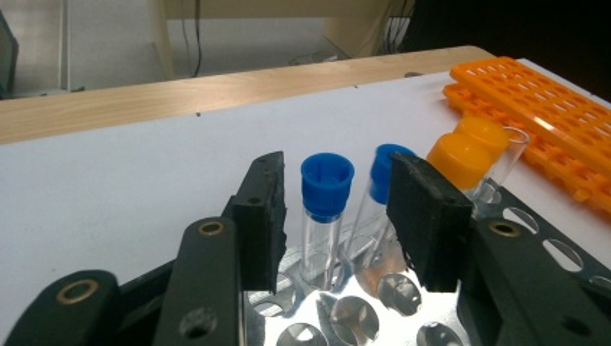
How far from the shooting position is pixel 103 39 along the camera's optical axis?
70.32 inches

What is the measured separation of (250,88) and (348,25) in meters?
1.81

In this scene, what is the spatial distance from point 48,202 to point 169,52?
4.652 feet

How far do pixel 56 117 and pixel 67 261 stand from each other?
192 mm

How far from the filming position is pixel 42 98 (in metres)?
0.33

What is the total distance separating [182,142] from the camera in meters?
0.28

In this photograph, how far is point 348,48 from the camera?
80.16 inches

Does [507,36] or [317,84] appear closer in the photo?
[317,84]

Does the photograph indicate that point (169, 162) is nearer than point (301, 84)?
Yes

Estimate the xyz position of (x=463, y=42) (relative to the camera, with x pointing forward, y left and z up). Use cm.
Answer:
(131.4, -66.8, 55.2)

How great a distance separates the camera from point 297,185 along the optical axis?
0.26 meters

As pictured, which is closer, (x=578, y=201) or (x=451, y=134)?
(x=451, y=134)

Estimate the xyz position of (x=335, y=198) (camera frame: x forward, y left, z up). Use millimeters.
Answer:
(85, -8, -7)

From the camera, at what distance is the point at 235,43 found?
1964 mm

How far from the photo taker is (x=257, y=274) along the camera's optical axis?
0.08 m

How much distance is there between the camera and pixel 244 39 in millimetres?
2029

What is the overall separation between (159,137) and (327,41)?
2142 mm
